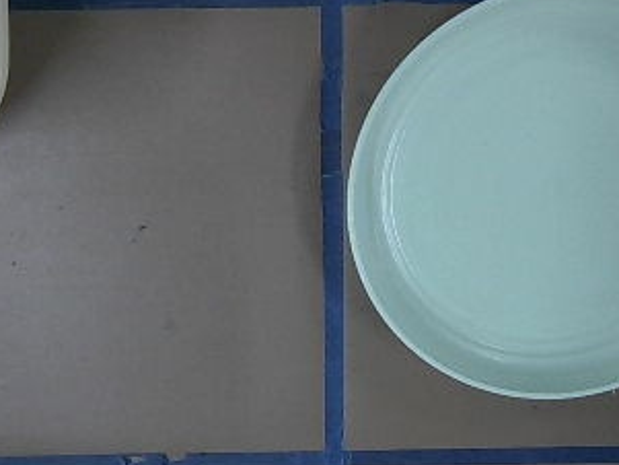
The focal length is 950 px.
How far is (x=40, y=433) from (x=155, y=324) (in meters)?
0.09

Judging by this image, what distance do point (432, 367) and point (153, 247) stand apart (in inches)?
6.11

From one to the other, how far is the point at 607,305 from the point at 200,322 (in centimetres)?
20.5

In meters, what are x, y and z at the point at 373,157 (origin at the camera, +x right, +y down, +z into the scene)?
(0.030, -0.035, 0.441)

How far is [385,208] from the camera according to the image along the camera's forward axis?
45.2cm

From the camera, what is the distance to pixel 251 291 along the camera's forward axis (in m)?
0.48

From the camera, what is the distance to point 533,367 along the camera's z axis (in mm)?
474

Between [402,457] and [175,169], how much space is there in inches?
7.63

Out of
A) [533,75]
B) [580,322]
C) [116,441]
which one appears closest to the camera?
[533,75]

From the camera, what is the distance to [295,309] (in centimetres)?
48.4

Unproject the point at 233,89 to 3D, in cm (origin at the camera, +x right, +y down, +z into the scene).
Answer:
(-3.6, -6.8, 45.3)

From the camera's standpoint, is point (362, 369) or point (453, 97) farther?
point (362, 369)

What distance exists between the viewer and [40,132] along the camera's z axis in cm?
46.1

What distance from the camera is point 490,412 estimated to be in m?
0.50

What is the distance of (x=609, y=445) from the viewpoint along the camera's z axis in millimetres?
501

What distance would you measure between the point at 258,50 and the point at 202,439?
0.676ft

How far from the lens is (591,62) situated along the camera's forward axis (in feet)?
1.43

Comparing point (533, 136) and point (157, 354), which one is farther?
point (157, 354)

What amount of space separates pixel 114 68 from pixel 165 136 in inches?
1.55

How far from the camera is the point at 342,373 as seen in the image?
1.619 feet

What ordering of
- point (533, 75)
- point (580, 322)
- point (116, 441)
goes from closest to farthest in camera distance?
point (533, 75) < point (580, 322) < point (116, 441)

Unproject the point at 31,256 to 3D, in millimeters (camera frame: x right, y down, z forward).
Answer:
(-138, 12, 479)

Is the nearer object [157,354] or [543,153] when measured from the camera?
[543,153]
